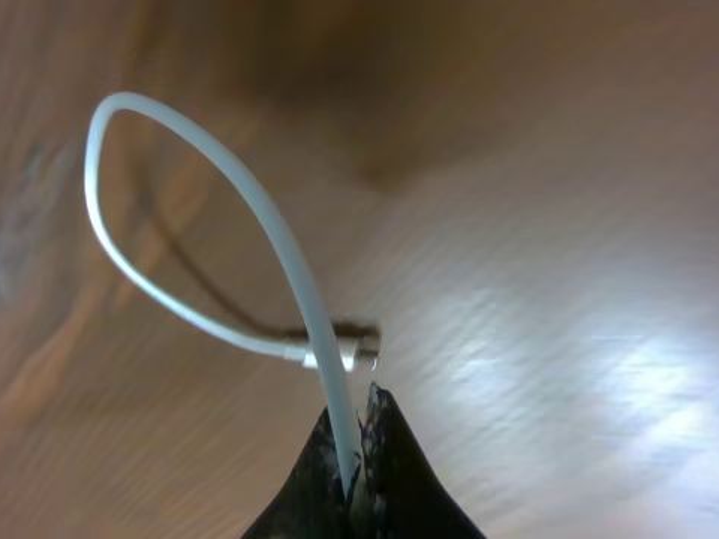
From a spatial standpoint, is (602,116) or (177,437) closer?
(602,116)

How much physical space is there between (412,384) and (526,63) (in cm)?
10.2

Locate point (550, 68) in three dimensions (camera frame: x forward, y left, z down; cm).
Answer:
(12.1, -4.7, -5.0)

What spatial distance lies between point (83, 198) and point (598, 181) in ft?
0.523

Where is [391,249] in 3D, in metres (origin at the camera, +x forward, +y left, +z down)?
(0.147, -0.010, -0.006)

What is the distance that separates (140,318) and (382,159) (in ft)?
0.350

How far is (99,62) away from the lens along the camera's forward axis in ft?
0.467

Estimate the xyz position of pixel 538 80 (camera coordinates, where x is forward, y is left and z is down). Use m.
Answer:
(0.122, -0.045, -0.048)

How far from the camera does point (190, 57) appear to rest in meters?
0.136

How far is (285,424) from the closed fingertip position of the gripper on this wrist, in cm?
9.3

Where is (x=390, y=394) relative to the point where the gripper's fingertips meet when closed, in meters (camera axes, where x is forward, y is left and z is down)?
(0.065, -0.013, 0.007)

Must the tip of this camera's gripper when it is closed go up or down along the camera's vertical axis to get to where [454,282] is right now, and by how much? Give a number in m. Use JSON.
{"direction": "up", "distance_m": 0.031}

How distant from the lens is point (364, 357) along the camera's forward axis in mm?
163

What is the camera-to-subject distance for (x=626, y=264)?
0.135 metres

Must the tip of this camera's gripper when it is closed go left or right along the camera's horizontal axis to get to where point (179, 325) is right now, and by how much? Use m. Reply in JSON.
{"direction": "left", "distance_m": 0.062}

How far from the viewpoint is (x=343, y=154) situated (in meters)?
0.139

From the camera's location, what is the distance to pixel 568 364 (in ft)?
0.492

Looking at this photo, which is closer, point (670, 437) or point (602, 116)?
point (602, 116)

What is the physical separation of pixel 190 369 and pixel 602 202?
0.147 metres

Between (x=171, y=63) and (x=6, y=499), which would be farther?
(x=6, y=499)

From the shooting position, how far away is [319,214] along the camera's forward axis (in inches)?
5.79

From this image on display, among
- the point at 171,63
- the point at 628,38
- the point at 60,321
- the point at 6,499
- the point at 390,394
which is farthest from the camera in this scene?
the point at 6,499

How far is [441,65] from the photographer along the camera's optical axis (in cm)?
12.5

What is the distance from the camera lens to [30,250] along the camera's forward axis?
17.4cm

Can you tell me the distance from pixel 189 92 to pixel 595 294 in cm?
13.1

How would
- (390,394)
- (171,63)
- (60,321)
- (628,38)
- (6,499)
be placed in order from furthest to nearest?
(6,499)
(60,321)
(390,394)
(171,63)
(628,38)

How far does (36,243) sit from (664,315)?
207mm
